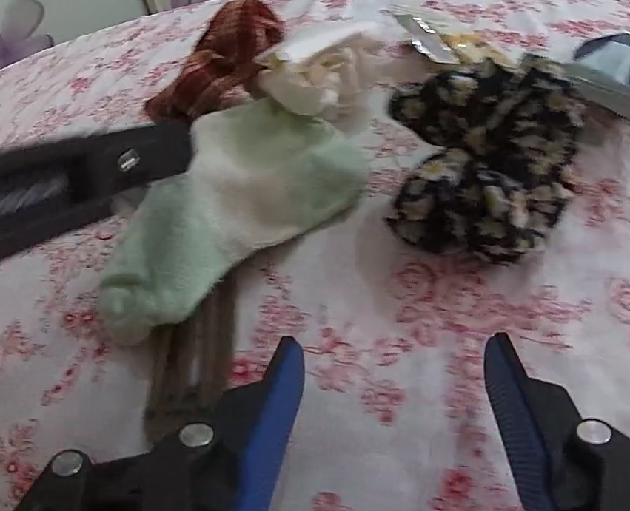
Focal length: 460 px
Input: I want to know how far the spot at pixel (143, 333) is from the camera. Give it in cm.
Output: about 16.5 cm
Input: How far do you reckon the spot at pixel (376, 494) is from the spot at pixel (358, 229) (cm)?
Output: about 10.1 cm
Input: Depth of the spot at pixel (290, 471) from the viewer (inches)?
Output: about 5.0 in
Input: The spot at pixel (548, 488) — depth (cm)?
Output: about 5.9 cm
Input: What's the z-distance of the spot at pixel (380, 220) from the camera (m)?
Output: about 0.179 m
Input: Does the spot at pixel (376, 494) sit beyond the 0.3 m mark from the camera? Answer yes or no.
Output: no
